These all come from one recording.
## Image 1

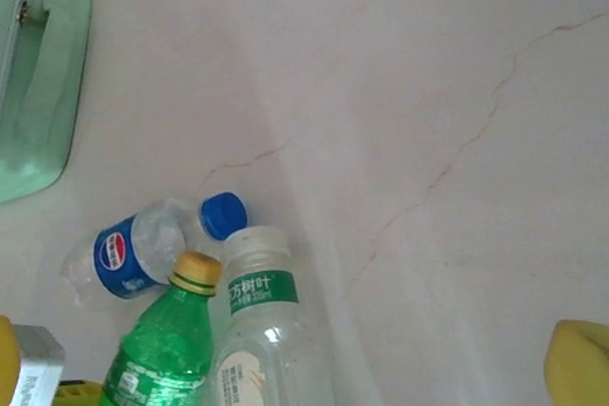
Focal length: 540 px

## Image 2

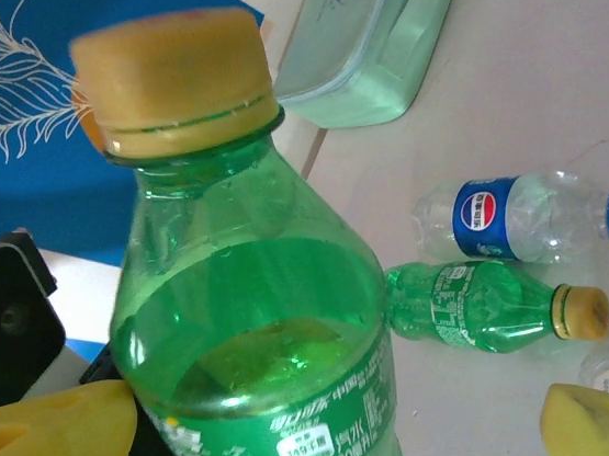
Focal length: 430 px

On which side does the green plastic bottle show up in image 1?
left

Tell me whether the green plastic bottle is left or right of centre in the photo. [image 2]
right

